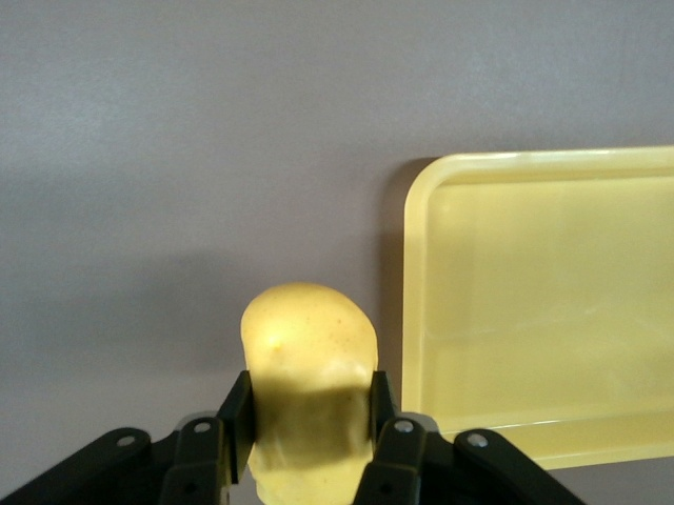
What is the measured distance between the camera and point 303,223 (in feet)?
0.941

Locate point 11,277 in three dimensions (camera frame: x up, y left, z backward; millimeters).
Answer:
(-14, 225, -276)

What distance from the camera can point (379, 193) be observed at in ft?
0.941

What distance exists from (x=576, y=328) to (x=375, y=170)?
0.686ft

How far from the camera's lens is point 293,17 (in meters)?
0.252

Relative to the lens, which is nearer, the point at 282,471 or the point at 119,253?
the point at 282,471

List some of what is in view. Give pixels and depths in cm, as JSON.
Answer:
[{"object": "potato", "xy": [309, 400], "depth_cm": 12.7}]

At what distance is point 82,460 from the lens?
0.100m

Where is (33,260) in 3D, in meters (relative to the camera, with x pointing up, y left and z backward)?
(-0.002, 0.209, -0.275)

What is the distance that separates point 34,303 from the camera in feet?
0.924

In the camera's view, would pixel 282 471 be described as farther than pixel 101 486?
Yes

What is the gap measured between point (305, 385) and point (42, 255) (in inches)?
9.69

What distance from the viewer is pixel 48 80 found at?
0.249 meters

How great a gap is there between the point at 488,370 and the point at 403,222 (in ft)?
0.466

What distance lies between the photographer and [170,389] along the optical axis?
307mm

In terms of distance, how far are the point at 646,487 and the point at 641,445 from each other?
81 millimetres

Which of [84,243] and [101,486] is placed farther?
[84,243]

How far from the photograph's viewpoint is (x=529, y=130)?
0.287 meters
